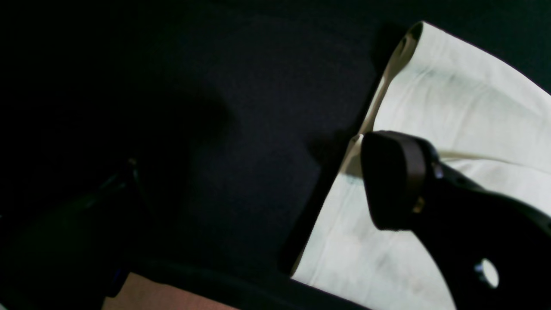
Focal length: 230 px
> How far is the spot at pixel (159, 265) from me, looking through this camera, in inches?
Around 8.1 in.
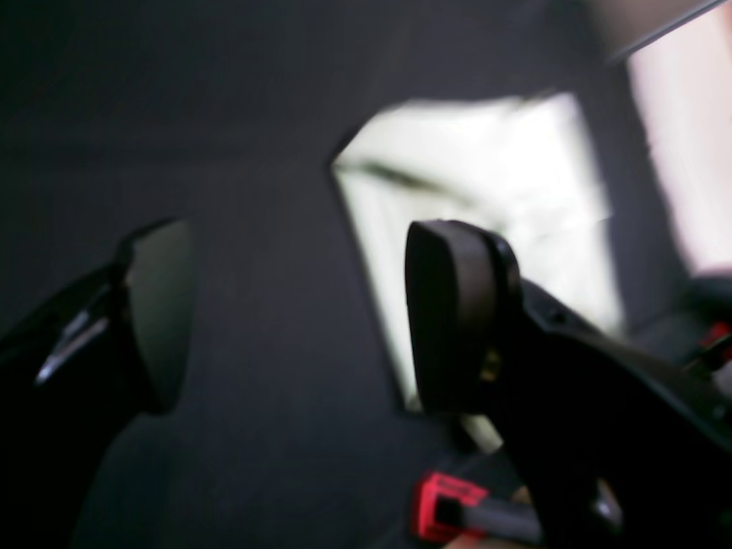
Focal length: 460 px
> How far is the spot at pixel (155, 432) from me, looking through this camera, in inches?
Around 7.1 in.
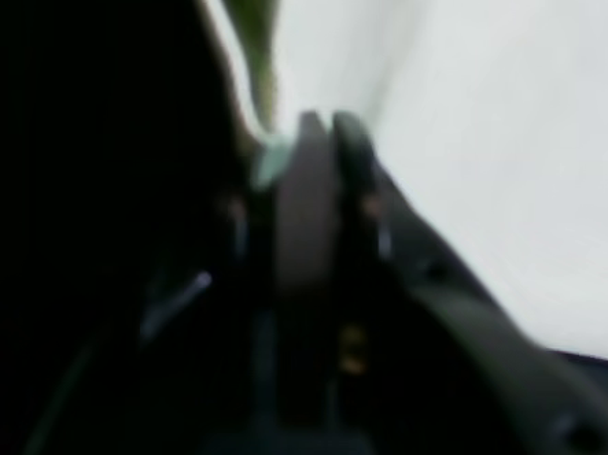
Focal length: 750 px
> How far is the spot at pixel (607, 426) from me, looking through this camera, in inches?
Around 2.6 in.
